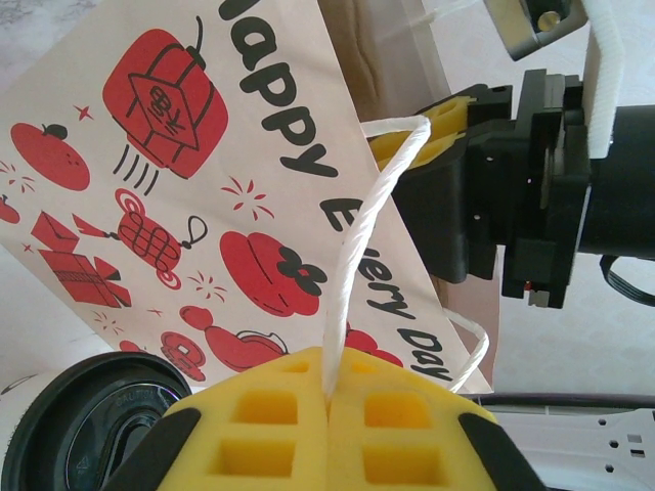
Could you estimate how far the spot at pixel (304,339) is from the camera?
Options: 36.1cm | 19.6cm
19.6cm
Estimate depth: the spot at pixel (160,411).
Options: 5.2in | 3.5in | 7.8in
7.8in
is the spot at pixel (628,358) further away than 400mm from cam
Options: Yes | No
Yes
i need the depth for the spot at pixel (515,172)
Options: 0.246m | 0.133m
0.133m
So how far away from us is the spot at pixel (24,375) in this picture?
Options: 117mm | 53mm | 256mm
256mm
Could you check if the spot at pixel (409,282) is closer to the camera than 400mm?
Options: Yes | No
Yes
